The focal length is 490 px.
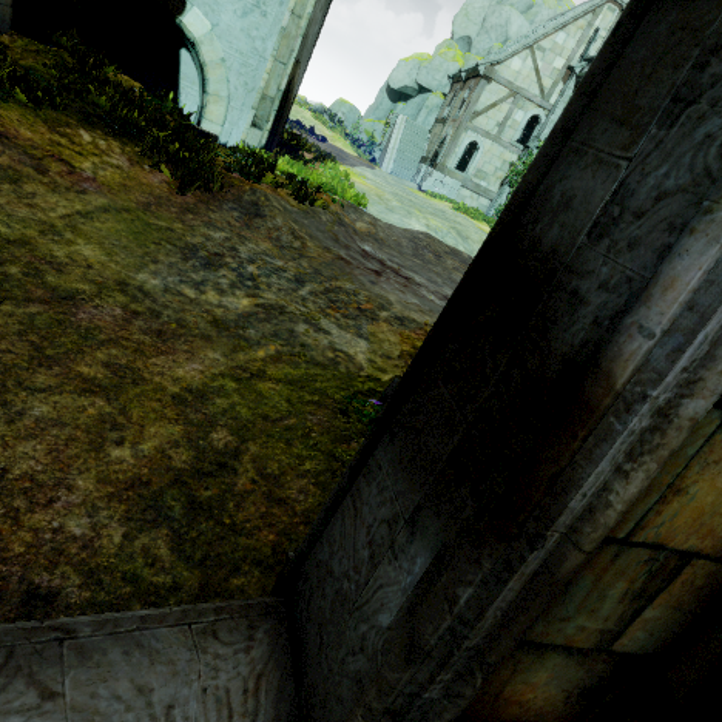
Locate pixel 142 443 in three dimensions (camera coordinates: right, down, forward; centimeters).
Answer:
(-139, 51, 323)

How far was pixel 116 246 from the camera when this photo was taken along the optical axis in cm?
516

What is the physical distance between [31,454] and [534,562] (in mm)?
2761

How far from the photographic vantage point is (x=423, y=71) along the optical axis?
39165mm

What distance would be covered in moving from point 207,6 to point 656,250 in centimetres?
1110

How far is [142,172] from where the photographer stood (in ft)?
22.0

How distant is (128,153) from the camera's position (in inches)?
268

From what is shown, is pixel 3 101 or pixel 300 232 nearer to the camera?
pixel 3 101

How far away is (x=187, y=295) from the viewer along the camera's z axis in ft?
16.3

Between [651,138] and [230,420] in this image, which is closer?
[651,138]

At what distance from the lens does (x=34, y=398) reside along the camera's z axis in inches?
123

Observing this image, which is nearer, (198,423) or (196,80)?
(198,423)

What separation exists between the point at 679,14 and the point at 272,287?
198 inches

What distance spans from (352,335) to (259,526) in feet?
9.13

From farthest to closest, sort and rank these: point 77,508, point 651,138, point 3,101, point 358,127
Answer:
point 358,127 → point 3,101 → point 77,508 → point 651,138

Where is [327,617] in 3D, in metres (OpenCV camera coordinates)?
(-0.12, 0.90, 1.84)

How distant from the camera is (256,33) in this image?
9311mm

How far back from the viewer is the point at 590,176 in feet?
3.87

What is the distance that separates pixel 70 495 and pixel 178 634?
1.26 meters

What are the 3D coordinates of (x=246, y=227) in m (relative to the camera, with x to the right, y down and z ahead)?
(-1.72, -2.03, 7.28)

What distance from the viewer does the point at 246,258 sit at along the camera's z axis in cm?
622

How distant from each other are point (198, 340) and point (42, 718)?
3.11 meters

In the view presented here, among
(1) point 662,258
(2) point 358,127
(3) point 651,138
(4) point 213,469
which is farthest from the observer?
(2) point 358,127
